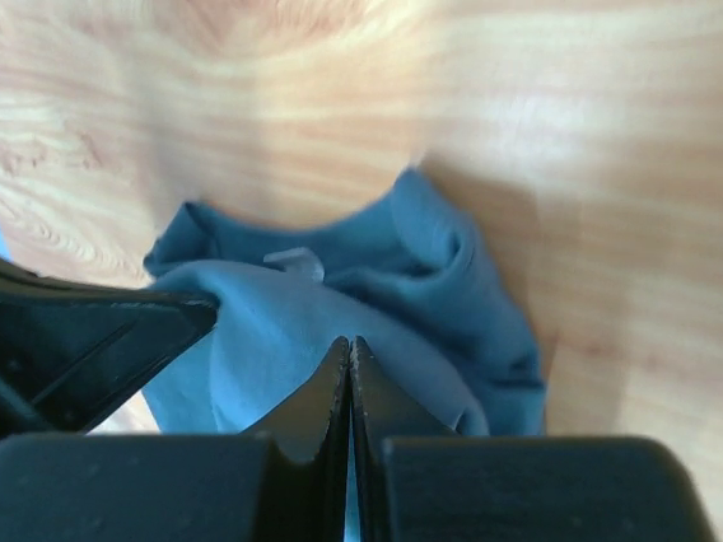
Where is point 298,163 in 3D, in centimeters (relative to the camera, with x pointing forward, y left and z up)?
(20.8, 2.6, 4.5)

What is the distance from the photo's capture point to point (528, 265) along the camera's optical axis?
0.528ft

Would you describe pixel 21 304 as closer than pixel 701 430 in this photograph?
No

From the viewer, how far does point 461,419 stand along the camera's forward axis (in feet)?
0.464

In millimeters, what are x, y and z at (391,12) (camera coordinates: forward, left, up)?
(156, -9, 82)

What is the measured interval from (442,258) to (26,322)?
166mm

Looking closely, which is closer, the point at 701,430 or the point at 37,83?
the point at 701,430

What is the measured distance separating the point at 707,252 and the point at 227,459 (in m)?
0.139

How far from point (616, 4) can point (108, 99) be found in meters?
0.267

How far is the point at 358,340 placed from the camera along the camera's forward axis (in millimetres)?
136

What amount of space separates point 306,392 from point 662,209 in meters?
0.105

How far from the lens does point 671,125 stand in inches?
4.81

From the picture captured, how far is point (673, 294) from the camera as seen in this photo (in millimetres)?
137

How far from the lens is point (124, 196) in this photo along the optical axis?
319 mm

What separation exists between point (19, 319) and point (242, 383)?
92 mm

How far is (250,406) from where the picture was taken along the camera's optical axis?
0.190 meters

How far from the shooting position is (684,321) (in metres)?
0.138

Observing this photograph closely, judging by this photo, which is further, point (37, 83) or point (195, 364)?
point (37, 83)

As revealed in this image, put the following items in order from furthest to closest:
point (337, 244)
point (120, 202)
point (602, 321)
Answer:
point (120, 202) → point (337, 244) → point (602, 321)

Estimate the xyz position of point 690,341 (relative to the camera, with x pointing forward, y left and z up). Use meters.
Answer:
(0.139, -0.093, -0.020)

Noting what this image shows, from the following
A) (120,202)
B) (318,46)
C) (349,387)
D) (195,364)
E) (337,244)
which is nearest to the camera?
(349,387)

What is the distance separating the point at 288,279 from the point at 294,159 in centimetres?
5.1

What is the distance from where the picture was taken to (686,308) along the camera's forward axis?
0.447 ft
